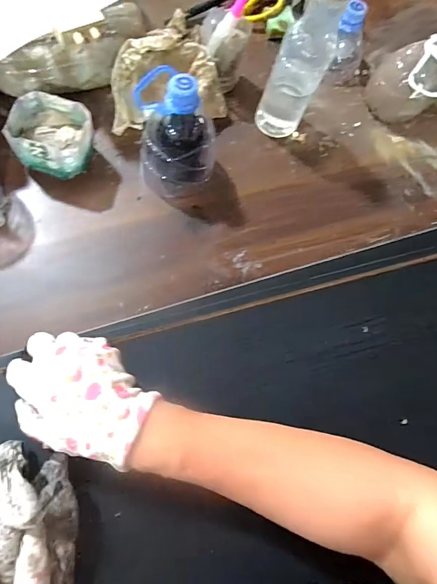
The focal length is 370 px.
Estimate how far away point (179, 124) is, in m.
0.411
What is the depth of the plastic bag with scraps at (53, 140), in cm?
49.3
